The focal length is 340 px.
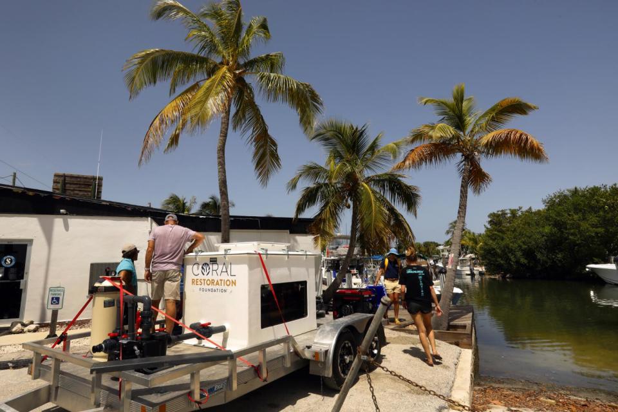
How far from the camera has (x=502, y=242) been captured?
55469mm

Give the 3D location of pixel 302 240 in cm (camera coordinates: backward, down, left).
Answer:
(-1420, 143, 28)

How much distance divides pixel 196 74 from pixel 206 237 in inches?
214

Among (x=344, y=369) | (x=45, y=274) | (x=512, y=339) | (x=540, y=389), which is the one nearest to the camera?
(x=344, y=369)

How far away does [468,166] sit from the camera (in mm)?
10227

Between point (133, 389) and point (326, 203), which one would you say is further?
point (326, 203)

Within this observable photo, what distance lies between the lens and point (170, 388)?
3205mm

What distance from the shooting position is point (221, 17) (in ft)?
32.8

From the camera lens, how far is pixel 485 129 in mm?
9914

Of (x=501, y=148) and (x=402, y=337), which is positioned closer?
(x=402, y=337)

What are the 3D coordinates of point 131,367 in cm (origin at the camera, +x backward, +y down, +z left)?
(-281, 133, 146)

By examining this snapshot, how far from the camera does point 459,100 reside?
9.82 m

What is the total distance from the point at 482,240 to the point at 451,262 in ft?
204

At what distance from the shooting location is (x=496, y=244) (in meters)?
56.8

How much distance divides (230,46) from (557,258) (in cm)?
5342

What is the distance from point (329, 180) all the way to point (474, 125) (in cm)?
555

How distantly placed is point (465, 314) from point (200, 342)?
394 inches

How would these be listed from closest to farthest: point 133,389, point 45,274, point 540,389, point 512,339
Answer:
1. point 133,389
2. point 540,389
3. point 45,274
4. point 512,339

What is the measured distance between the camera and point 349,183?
13.5 m

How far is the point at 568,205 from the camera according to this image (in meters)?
45.2

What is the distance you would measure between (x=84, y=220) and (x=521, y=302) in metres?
28.6

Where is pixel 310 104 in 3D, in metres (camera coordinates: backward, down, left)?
(-10.48, -3.12, -0.05)

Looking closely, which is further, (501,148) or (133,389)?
(501,148)
